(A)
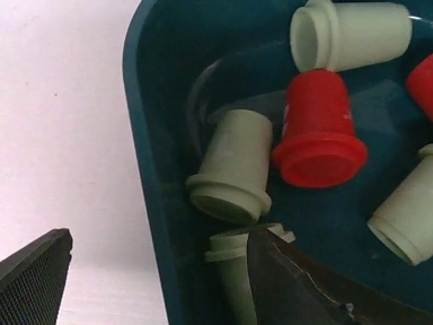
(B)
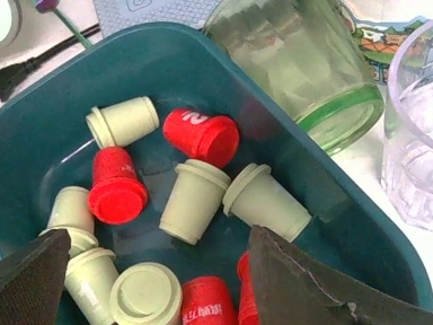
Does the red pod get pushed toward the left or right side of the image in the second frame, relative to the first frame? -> left
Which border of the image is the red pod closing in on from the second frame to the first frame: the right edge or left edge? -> right edge
